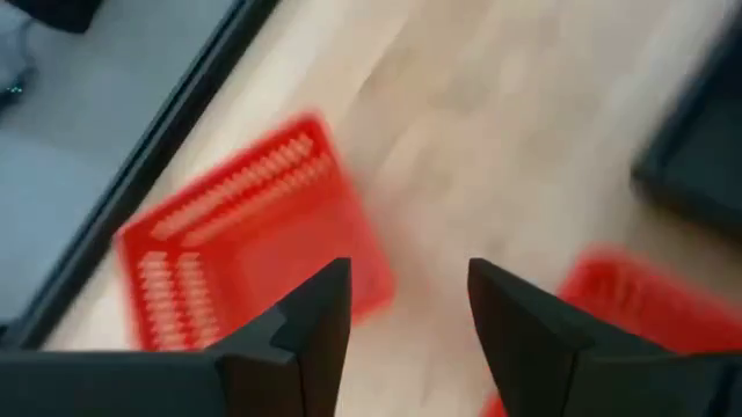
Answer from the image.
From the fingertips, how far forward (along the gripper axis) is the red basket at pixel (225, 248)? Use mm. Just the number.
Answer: 155
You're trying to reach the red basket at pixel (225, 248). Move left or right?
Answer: left
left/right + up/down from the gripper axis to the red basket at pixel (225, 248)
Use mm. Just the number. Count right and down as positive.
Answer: (-121, 65)
